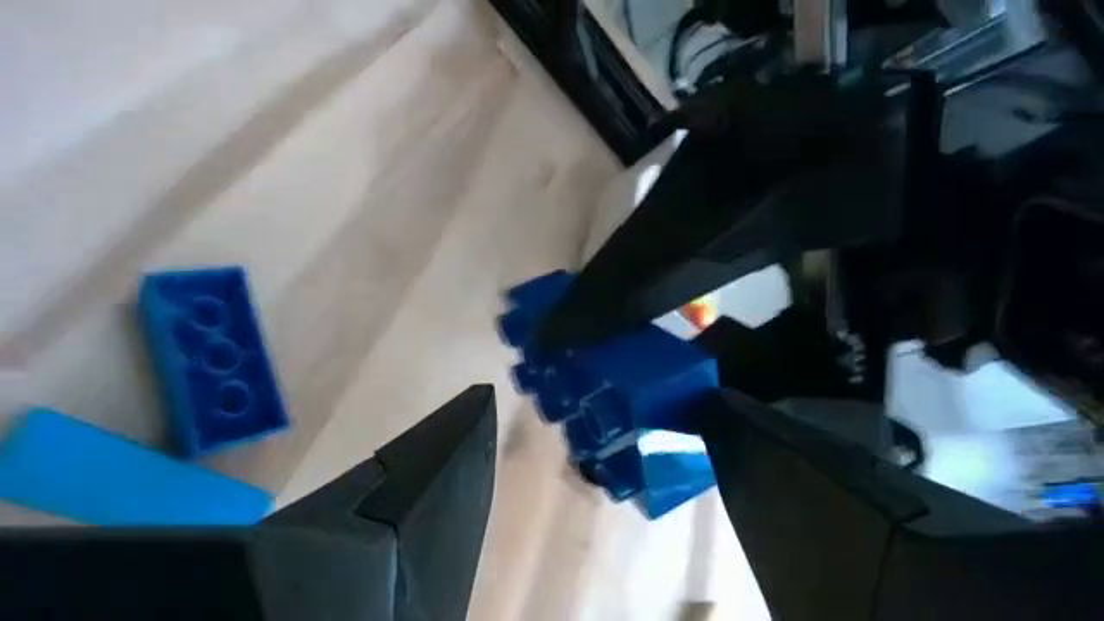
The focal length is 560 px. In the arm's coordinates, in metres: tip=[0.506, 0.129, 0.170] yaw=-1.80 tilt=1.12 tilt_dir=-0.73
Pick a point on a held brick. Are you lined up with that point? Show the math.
Held brick: at (602, 388)
Spot straight below the gripper: (615, 408)
Offset right in the image ≈ -0.003 m
Offset up in the image ≈ 0.003 m
Image right, in the arm's axes = (cos(yaw), sin(yaw)) = (cos(-1.80), sin(-1.80)) = (-0.227, -0.974)
Image up, in the arm's axes = (-sin(yaw), cos(yaw)) = (0.974, -0.227)
Move = offset right × image right + offset up × image up = -0.003 × (-0.227, -0.974) + 0.003 × (0.974, -0.227) = (0.004, 0.002) m
Target = tip + move = (0.506, 0.129) + (0.004, 0.002) = (0.510, 0.131) m
Length of the move = √(0.004² + 0.002²) = 0.004 m
Lined up (within 0.02 m)? 0.004 < 0.02, so yes
